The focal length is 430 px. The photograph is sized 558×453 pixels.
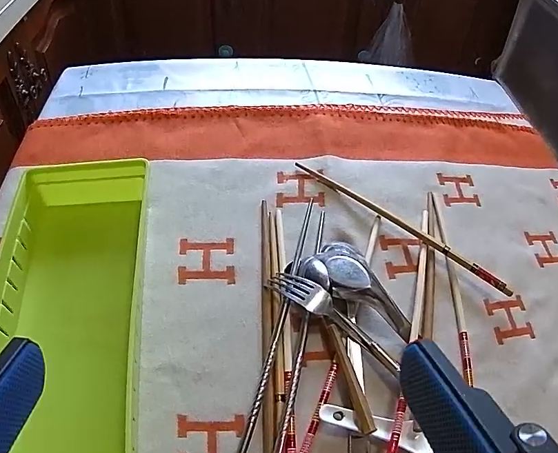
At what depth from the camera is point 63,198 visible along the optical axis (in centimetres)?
35.5

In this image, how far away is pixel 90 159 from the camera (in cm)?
40.3

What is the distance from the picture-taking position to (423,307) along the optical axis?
33.4 cm

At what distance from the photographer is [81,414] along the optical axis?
25.0 centimetres

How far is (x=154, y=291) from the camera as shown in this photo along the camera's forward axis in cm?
32.0

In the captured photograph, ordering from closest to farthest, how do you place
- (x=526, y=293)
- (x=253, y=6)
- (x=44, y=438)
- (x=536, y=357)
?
(x=44, y=438) → (x=536, y=357) → (x=526, y=293) → (x=253, y=6)

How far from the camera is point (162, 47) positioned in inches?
38.17

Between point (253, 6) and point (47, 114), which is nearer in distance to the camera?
point (47, 114)

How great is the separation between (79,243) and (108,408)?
0.150 metres

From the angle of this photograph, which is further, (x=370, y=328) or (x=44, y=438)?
(x=370, y=328)

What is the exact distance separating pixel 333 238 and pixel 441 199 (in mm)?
132

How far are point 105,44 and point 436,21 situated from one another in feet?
2.810

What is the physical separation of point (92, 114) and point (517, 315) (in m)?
0.492

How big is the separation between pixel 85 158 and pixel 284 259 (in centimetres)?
23.3

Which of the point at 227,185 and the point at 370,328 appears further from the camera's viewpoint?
the point at 227,185

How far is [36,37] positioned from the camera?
1.963ft

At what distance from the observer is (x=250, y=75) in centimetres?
52.4

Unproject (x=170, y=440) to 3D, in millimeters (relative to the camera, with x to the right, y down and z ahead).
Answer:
(-68, 144, 251)

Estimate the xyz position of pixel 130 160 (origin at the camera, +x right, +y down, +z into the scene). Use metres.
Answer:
(-0.125, -0.056, 0.340)

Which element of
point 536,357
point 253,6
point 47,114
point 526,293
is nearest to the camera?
point 536,357

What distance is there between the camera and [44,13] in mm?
618

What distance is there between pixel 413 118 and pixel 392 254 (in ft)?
0.684

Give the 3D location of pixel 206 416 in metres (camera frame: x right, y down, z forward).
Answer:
(-0.046, 0.130, 0.265)
